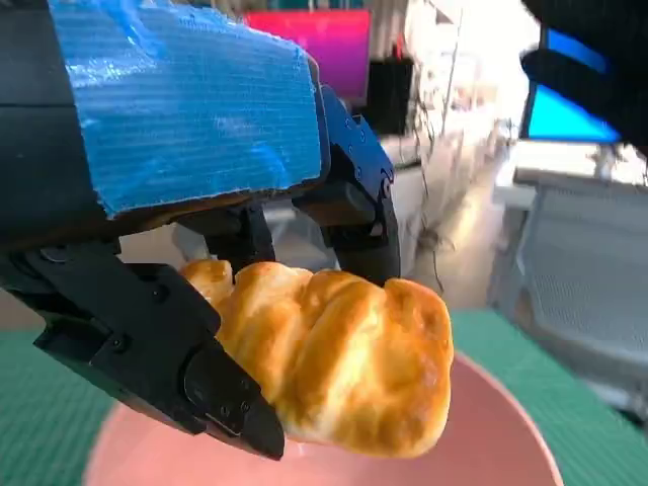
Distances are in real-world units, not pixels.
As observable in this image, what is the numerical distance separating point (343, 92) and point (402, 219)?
56.6 centimetres

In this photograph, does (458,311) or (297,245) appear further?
(297,245)

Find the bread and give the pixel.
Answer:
[345, 366]

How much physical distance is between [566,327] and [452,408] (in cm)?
85.4

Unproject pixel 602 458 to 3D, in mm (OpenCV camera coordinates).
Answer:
(202, 153, 284)

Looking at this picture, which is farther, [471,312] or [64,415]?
[471,312]

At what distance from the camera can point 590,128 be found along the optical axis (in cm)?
101.0

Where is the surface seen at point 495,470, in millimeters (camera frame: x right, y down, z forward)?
(85, 110, 192)

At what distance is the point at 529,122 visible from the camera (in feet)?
3.487

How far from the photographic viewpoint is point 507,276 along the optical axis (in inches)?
38.22

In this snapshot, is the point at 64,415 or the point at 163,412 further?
the point at 64,415

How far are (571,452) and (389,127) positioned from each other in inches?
55.95

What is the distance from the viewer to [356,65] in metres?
1.342

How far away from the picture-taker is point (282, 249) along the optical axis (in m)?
1.255

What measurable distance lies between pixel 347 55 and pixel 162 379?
1.430 m

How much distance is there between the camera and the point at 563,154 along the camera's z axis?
3.834 ft

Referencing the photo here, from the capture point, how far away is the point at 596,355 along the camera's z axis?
2.905ft

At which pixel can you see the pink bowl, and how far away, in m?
(507, 425), 0.197 m

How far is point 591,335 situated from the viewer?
89.1cm
